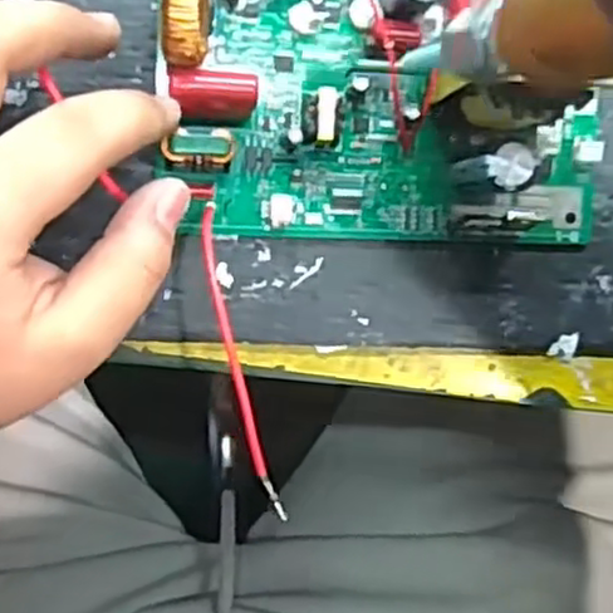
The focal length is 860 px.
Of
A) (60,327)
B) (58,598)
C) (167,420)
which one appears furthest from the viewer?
(167,420)

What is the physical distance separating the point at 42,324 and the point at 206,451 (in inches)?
29.16

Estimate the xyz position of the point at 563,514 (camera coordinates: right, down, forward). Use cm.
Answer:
(13.6, 11.0, 45.9)

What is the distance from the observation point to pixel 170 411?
3.100ft

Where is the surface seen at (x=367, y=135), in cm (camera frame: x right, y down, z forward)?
(2.1, -5.8, 29.0)

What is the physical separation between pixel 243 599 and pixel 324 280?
0.200 metres

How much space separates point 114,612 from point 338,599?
0.110 metres

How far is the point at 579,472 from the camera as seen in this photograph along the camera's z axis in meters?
0.489

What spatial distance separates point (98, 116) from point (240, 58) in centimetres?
7.5

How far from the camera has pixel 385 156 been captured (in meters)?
0.291

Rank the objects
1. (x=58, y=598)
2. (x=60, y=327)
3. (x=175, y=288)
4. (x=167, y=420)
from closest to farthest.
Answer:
(x=60, y=327) < (x=175, y=288) < (x=58, y=598) < (x=167, y=420)

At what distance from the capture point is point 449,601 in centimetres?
43.5

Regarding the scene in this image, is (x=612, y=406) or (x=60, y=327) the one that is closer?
(x=60, y=327)

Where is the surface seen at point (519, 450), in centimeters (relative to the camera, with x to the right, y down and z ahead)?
(12.6, 8.5, 51.3)

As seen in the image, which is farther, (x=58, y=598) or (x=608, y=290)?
(x=58, y=598)

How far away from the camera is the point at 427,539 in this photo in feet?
1.455

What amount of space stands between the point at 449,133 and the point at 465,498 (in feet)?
0.776

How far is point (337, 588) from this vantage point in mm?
433

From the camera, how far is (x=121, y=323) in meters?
0.247

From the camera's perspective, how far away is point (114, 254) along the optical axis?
0.790 feet

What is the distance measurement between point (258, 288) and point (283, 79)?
7.0 centimetres

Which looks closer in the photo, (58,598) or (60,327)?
(60,327)

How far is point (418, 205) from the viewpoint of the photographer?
29.4 centimetres
